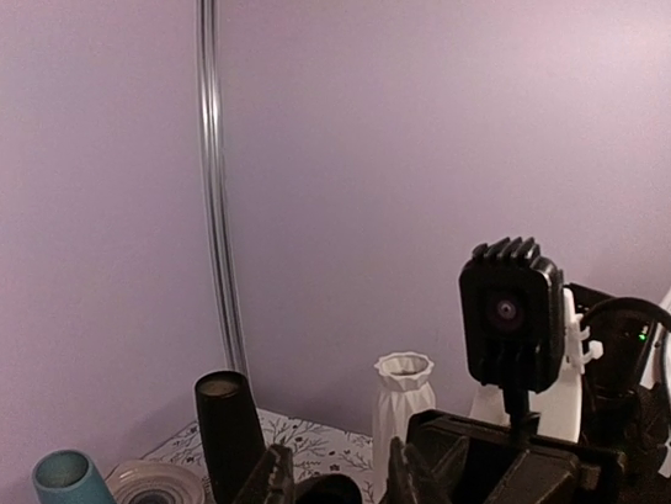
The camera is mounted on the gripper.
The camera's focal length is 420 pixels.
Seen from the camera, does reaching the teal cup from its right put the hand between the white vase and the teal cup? yes
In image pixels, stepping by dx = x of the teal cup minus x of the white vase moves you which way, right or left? left
